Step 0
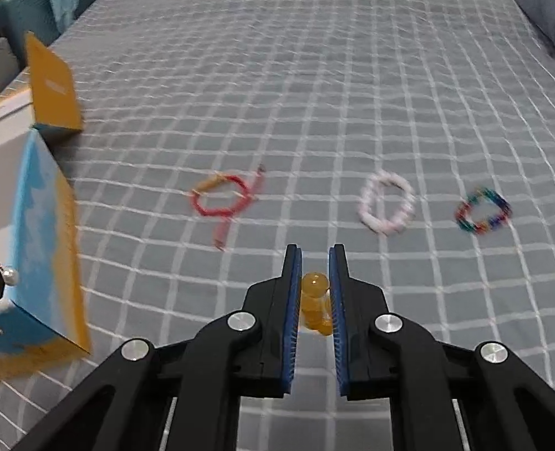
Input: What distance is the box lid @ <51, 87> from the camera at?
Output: 0.378 metres
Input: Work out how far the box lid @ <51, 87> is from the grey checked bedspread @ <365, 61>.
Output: 0.538 metres
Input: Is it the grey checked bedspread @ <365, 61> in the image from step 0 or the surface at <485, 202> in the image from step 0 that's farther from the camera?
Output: the grey checked bedspread @ <365, 61> in the image from step 0
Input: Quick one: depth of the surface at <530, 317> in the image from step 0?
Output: 0.250 metres
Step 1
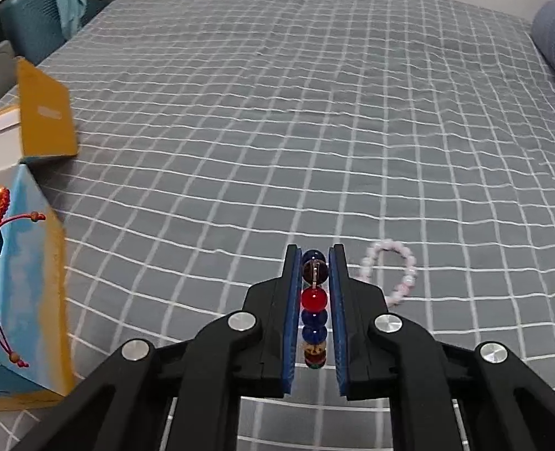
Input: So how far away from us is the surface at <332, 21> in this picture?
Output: 0.766 metres
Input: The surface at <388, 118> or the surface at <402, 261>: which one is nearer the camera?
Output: the surface at <402, 261>
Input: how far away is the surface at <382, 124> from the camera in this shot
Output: 0.519 metres
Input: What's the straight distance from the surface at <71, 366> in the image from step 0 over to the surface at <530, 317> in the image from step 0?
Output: 0.442 metres
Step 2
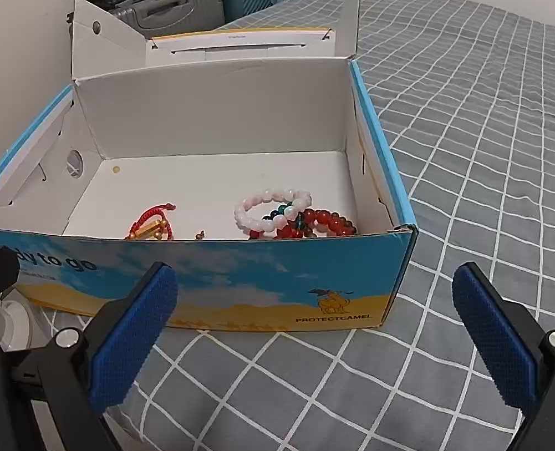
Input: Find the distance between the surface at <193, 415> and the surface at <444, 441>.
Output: 0.171 metres
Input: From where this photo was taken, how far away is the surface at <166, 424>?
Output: 0.211 metres
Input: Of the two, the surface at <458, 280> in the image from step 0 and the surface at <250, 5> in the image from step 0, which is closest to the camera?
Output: the surface at <458, 280> in the image from step 0
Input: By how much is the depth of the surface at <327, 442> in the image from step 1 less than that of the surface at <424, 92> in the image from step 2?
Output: 0.276 metres
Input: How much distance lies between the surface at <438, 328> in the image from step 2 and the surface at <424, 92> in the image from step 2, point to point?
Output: 0.436 metres
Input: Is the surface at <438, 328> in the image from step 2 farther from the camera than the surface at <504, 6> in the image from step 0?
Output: nope
